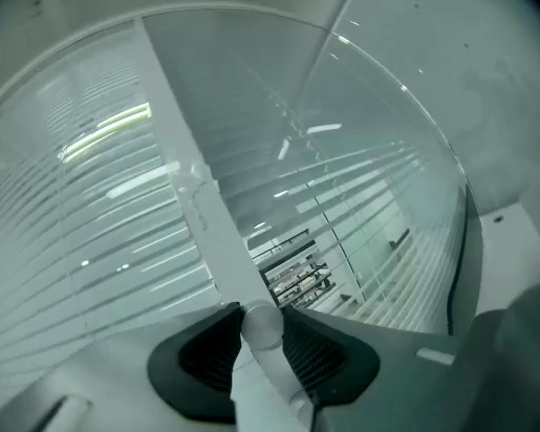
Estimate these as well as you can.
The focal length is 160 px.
In this picture, how far from the camera is the spot at <391, 121>? [cm] Format: JSON -> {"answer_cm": 37.9}
If I'm looking through this camera, how far away is the translucent blind wand located at <264, 324>? [cm] Format: JSON -> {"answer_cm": 9.3}
Report the depth value at the spot at <319, 341>. [cm] Format: JSON -> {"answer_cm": 5.8}
